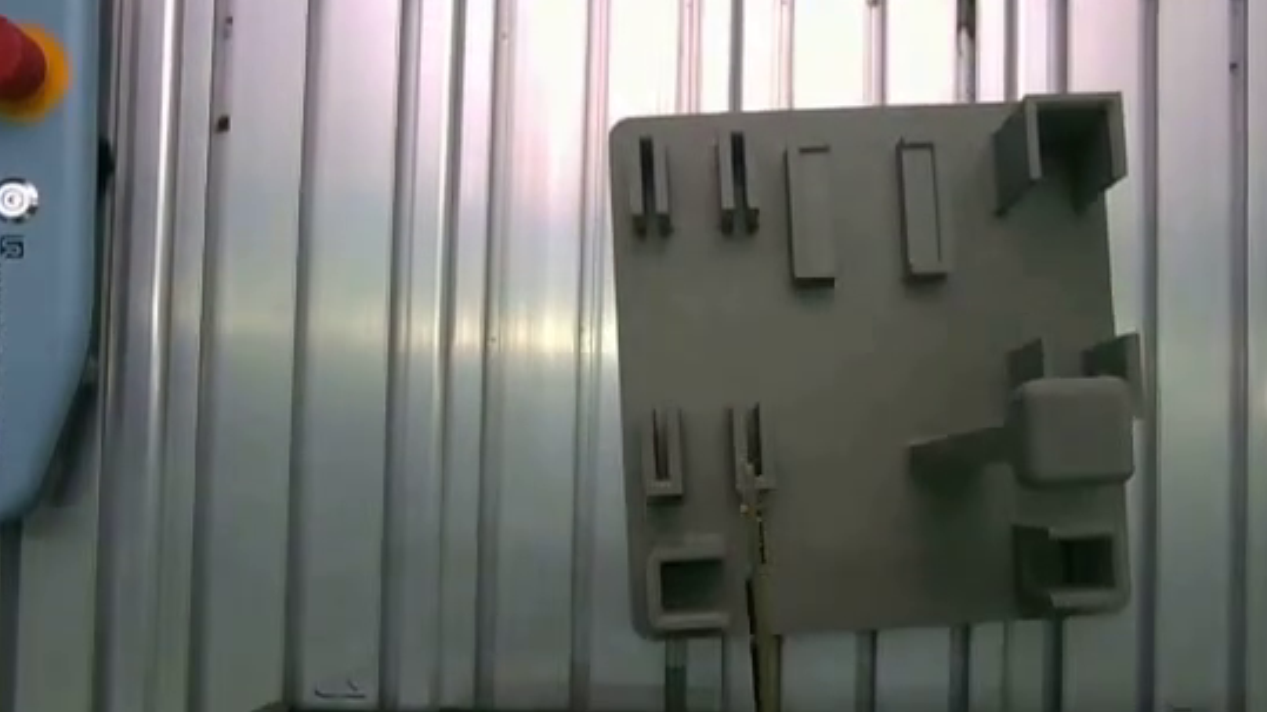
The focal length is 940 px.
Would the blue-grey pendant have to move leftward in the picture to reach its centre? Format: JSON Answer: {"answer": "no"}
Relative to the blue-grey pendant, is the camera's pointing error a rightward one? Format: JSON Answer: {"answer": "yes"}
